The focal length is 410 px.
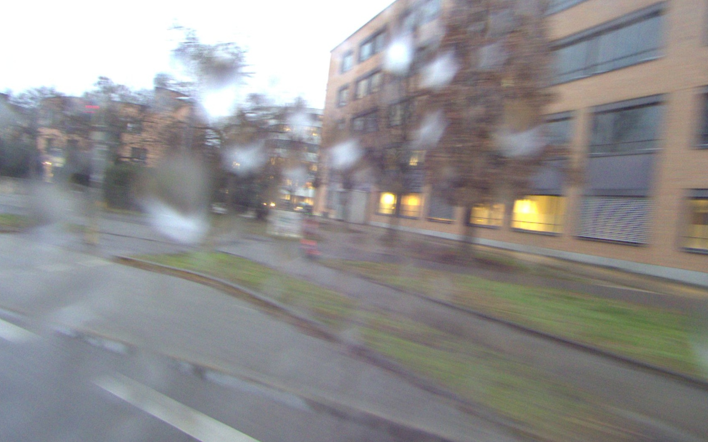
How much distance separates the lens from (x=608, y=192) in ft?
57.0

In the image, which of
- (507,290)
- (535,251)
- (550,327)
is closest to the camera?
(550,327)

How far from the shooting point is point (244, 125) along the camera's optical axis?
22645mm

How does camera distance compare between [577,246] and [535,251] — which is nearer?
[577,246]

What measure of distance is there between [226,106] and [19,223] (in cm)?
705

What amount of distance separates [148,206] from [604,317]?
64.4 feet

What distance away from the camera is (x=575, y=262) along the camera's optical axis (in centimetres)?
1770

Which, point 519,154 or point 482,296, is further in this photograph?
point 519,154

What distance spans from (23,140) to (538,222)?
29521 millimetres

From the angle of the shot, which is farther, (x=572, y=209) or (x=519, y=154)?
(x=572, y=209)

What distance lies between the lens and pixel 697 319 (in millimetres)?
8467

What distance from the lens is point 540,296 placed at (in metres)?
8.95

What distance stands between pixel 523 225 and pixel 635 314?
1392cm

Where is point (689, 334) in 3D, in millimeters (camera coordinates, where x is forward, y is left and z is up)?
(6775, -5441, -1775)

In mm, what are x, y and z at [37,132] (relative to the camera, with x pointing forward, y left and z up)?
(28136, 21678, 5797)

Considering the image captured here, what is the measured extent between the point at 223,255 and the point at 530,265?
36.1 feet

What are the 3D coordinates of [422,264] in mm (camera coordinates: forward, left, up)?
(12877, -2109, -1287)

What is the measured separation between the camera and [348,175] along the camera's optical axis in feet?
76.5

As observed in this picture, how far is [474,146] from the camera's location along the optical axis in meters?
12.2

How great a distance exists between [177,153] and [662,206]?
20.6 meters

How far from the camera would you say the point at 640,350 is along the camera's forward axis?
5.53 m

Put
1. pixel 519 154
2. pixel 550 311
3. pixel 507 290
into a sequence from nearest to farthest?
pixel 550 311
pixel 507 290
pixel 519 154

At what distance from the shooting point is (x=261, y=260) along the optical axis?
33.7 feet
